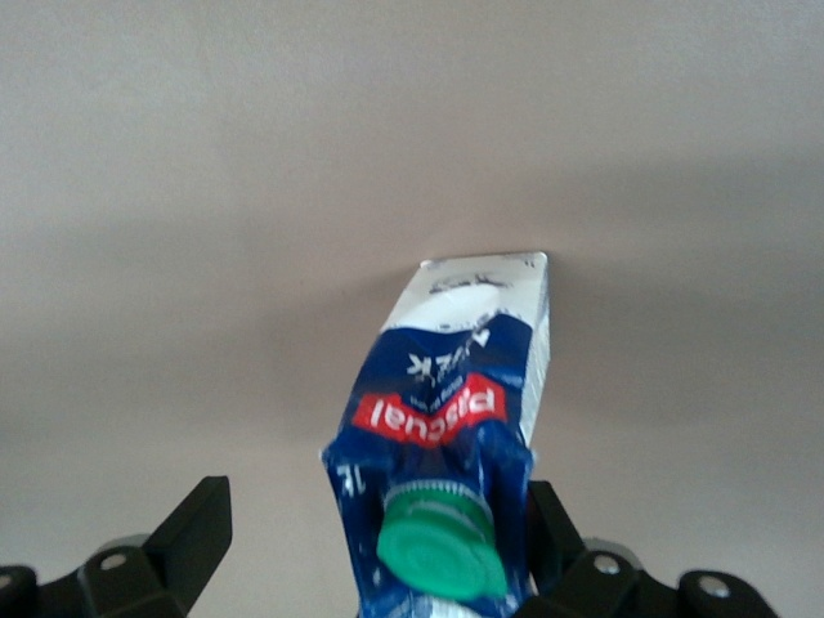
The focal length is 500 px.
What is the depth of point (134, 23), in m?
0.264
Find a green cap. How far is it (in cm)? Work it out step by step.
Position in the image: (435, 541)
Opposite edges: (381, 528), (498, 557)
Span in the image = sqrt((498 - 381)^2 + (557 - 528)^2) = 121 px
Actual span ≈ 3.1 cm
Depth = focal length * actual span / span in the image = 500 * 3.1 / 121 = 12.8 cm
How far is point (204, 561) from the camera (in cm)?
13.1
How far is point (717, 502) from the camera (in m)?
0.351
